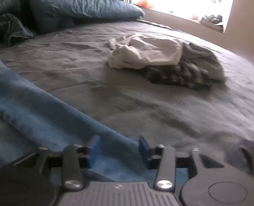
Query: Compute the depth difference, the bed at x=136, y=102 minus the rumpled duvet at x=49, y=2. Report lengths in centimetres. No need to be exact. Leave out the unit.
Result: -25
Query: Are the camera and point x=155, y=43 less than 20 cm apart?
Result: no
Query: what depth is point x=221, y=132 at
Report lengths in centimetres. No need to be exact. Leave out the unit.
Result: 30
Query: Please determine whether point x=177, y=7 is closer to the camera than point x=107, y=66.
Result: no
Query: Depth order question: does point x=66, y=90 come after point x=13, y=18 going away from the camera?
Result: no
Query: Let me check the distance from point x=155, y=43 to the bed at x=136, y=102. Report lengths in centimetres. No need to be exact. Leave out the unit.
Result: 25
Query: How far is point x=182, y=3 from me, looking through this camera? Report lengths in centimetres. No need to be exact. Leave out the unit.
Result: 206
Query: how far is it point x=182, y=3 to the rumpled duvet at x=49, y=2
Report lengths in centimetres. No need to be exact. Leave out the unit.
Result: 225
